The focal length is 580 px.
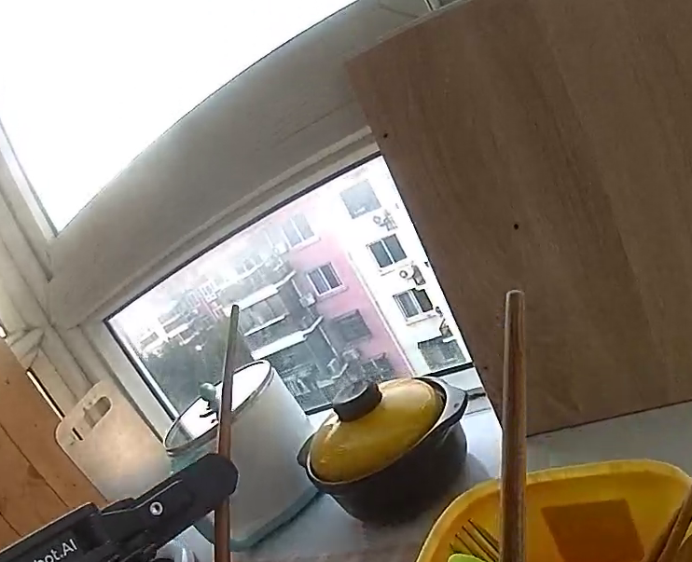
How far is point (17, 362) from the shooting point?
2.584ft

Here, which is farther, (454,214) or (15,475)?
(15,475)

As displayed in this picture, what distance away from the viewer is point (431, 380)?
59.0cm

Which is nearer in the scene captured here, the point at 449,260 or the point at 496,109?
the point at 496,109

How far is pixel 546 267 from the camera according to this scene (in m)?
0.49

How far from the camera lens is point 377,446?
1.683ft

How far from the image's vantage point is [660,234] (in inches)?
16.98

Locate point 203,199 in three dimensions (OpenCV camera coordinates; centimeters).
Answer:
(-17.1, -10.2, 67.0)

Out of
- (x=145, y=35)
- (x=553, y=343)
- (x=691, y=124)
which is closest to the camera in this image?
(x=691, y=124)

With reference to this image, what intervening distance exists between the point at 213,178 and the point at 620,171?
435mm

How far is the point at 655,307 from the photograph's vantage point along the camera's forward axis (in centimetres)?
45.0

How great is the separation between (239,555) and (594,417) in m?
0.45

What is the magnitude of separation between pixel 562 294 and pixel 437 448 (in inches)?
7.18

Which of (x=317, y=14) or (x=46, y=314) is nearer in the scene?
(x=317, y=14)

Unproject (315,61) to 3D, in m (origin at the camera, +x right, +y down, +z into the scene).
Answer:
(-0.041, -0.224, 0.554)

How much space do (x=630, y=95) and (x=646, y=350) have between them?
0.759 ft

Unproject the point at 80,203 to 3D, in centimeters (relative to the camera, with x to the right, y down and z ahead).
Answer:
(-40.1, -13.8, 79.9)

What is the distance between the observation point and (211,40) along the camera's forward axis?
62.7cm

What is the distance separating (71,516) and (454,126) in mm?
430

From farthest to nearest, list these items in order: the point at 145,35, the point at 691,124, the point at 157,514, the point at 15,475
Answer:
the point at 15,475 → the point at 145,35 → the point at 691,124 → the point at 157,514

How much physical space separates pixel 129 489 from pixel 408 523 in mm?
545

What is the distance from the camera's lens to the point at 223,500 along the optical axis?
0.698 ft

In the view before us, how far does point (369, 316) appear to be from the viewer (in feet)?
2.45
